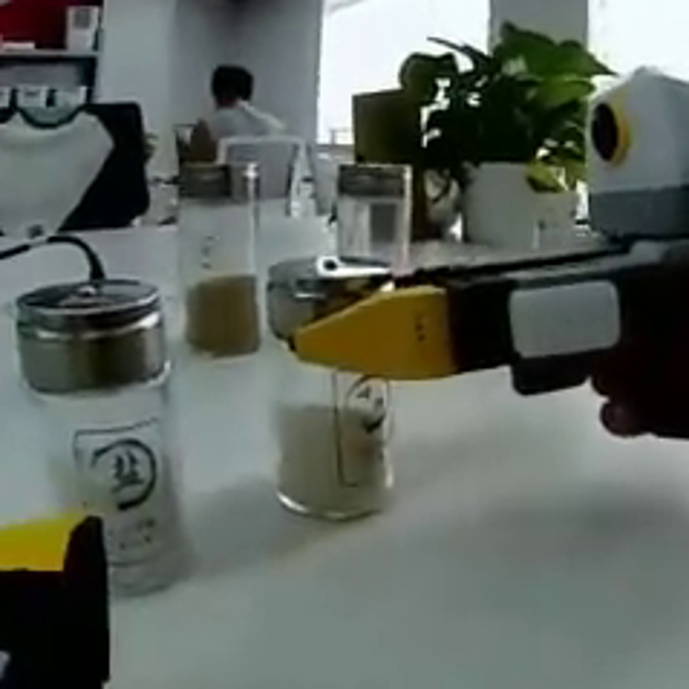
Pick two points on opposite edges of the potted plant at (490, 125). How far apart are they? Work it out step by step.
True span ≈ 35.0 cm
Edge pixels: (464, 230), (515, 25)
Apparent span = sqrt((515 - 464)^2 + (230 - 25)^2) = 211 px
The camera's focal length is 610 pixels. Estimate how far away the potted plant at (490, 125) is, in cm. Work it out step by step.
Depth = focal length * true span / apparent span = 610 * 35.0 / 211 = 101.2 cm
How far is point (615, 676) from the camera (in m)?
0.12
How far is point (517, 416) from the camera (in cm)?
30.0
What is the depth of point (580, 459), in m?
0.25
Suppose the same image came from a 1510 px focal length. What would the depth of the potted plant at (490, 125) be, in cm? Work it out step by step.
Depth = focal length * true span / apparent span = 1510 * 35.0 / 211 = 250.5 cm
